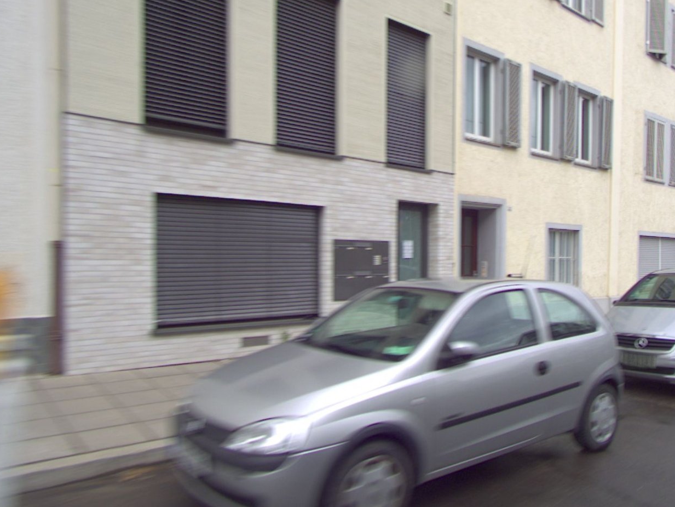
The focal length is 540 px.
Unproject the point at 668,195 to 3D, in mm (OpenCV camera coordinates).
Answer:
(9995, -1689, 15587)

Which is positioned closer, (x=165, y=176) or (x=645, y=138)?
(x=165, y=176)

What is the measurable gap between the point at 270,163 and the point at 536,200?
6711mm

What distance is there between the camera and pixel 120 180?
6697mm

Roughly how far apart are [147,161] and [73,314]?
1.90 metres

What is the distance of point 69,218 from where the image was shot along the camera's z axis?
21.0 feet

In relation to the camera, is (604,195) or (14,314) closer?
(14,314)

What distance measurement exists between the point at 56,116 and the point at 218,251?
7.73 ft

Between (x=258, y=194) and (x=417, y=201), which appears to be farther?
(x=417, y=201)

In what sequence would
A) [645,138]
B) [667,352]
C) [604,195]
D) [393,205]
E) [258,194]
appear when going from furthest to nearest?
[645,138], [604,195], [393,205], [258,194], [667,352]

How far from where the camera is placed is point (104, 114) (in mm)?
6620

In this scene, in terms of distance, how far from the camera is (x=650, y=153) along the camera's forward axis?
48.9 feet

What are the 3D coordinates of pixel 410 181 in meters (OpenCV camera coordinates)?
(1.27, -1.19, 9.29)

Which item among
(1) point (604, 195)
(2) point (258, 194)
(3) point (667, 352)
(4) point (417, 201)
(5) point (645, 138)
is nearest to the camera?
(3) point (667, 352)

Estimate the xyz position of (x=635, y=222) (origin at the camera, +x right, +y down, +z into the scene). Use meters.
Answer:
(8.30, -0.82, 14.46)

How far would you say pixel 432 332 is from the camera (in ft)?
15.8

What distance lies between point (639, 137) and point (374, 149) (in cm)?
966

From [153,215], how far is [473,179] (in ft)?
20.3

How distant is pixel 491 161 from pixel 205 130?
6.06 metres

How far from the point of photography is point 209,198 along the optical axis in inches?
292

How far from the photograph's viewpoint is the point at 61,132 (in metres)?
6.41

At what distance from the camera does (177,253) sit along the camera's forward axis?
7185 millimetres

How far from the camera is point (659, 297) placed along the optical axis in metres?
6.79
